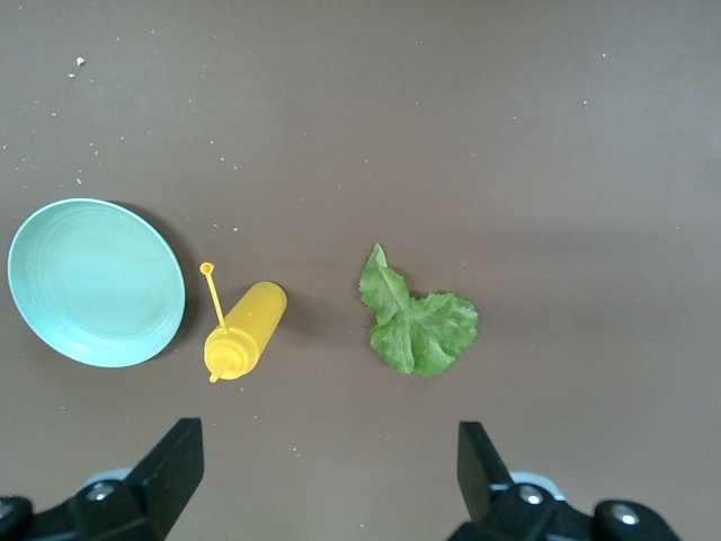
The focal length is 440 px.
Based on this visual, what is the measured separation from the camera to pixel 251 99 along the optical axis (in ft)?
1.484

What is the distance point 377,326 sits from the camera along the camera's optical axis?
1.678ft

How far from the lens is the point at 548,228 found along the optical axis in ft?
1.581

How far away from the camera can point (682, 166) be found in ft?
1.511

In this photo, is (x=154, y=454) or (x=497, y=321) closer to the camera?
(x=154, y=454)

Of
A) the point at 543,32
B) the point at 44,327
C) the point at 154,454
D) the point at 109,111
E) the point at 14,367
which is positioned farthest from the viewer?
the point at 14,367

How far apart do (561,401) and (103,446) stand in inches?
23.57

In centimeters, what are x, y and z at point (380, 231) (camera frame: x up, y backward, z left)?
(4.5, -48.8, -1.9)

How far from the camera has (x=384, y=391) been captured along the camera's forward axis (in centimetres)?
54.3

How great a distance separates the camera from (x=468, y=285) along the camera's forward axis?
503 mm

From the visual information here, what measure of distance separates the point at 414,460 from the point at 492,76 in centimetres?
46.9

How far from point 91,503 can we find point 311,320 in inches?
16.48

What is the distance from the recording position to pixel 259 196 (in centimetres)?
48.0

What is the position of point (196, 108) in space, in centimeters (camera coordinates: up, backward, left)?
(17.2, -45.6, 17.6)

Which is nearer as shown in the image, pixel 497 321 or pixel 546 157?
pixel 546 157

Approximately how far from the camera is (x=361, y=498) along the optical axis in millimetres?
588

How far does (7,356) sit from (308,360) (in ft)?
1.244

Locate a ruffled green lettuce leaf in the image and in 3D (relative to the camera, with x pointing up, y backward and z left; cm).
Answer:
[418, 320], at (-5.6, -50.5, -6.4)
